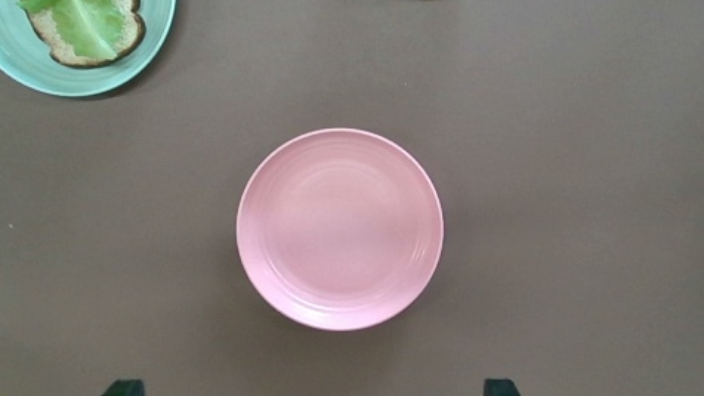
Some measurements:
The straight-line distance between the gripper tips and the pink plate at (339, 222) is 405 mm.
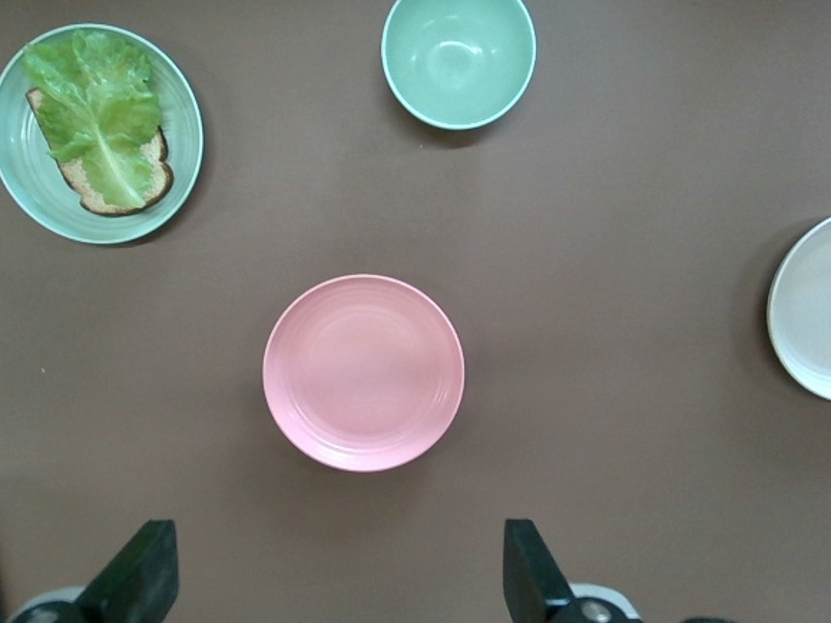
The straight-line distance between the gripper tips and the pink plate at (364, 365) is 402 mm.
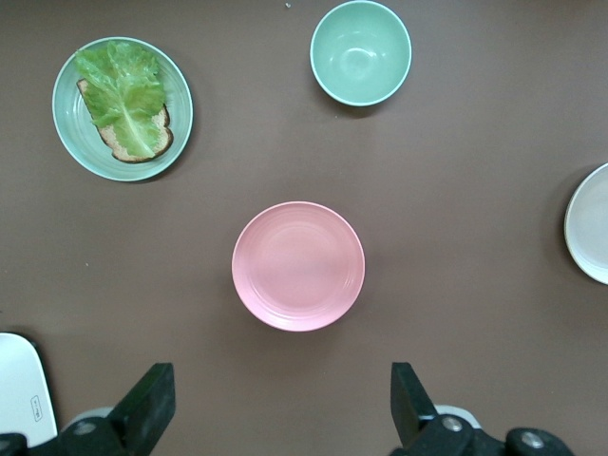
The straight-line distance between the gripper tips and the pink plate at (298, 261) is 405 mm.
